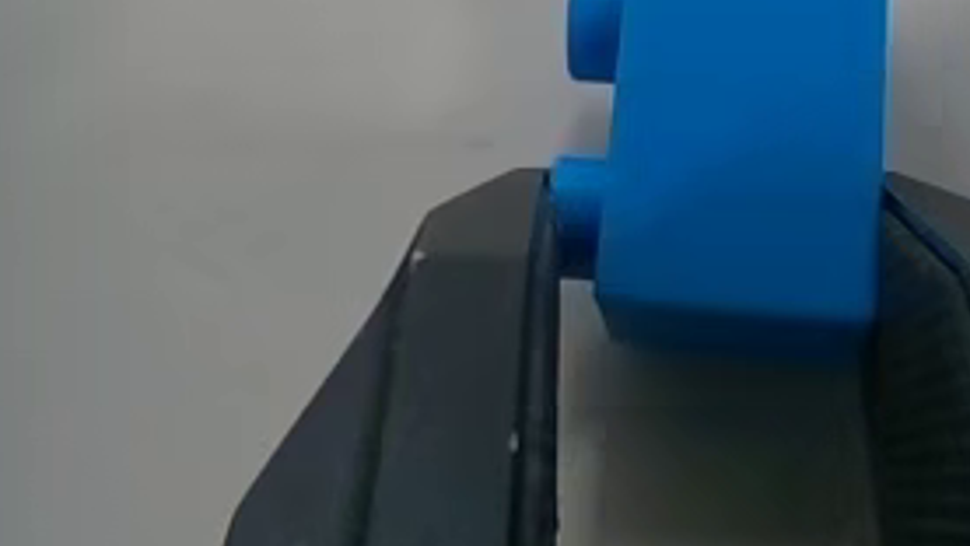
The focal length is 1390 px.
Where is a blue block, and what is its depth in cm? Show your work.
Pixel: (726, 215)
Edge pixels: (614, 117), (883, 134)
Span in pixels = sqrt((883 - 614)**2 + (134 - 117)**2) = 270 px
Real span ~ 1.7 cm
Depth = focal length * real span / span in pixels = 1390 * 1.7 / 270 = 8.8 cm
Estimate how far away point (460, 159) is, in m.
0.108
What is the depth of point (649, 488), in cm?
9.7
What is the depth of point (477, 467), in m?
0.065
